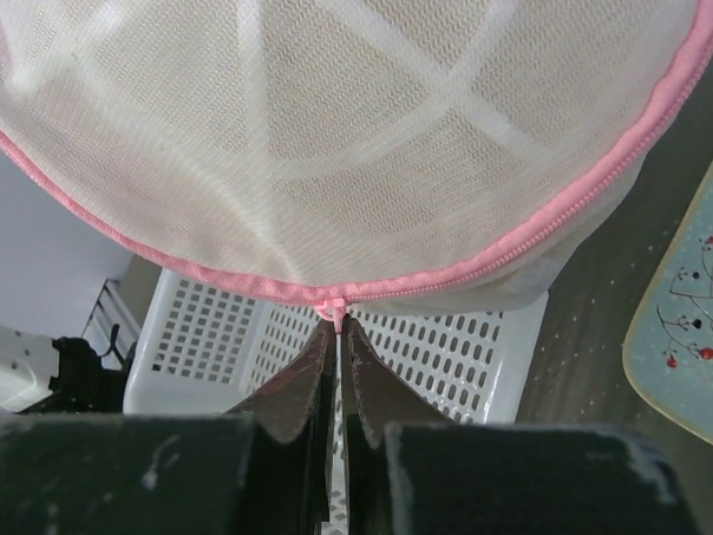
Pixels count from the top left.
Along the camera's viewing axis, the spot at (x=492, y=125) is 0.10 m out.
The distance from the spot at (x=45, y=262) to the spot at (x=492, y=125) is 0.84 m.
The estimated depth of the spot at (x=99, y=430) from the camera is 0.03 m.
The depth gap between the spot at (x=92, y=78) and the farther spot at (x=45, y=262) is 0.64 m.
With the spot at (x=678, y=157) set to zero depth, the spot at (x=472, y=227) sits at -0.15 m.
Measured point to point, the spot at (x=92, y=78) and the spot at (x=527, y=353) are 0.18 m apart.
